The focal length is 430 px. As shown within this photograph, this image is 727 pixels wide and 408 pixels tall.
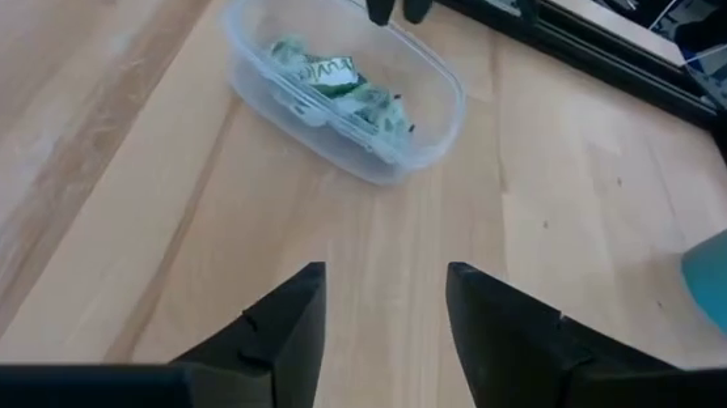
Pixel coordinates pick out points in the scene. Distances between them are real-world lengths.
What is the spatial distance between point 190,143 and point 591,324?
0.889 ft

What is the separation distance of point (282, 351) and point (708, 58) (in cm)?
316.8

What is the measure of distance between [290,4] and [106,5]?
113 millimetres

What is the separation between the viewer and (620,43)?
0.484 metres

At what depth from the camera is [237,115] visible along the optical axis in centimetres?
25.0

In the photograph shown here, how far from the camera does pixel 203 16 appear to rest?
0.281 meters

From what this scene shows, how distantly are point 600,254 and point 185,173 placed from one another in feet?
0.954

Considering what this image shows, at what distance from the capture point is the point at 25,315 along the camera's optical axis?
0.518 feet

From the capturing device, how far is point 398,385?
0.676 feet

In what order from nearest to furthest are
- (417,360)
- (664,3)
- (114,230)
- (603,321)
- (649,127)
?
(114,230) → (417,360) → (603,321) → (649,127) → (664,3)

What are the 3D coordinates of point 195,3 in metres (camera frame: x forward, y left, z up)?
(0.285, 0.116, 0.138)

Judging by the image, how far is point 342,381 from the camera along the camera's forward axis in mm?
196

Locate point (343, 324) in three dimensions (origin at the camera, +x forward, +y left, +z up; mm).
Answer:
(210, 10, -60)

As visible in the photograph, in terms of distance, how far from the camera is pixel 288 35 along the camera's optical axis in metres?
0.289

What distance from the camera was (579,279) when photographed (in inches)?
11.68

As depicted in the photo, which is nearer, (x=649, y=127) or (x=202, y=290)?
(x=202, y=290)

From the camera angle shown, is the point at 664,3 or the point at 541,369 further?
the point at 664,3

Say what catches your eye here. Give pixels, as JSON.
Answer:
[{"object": "clear tub", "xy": [436, 134]}]
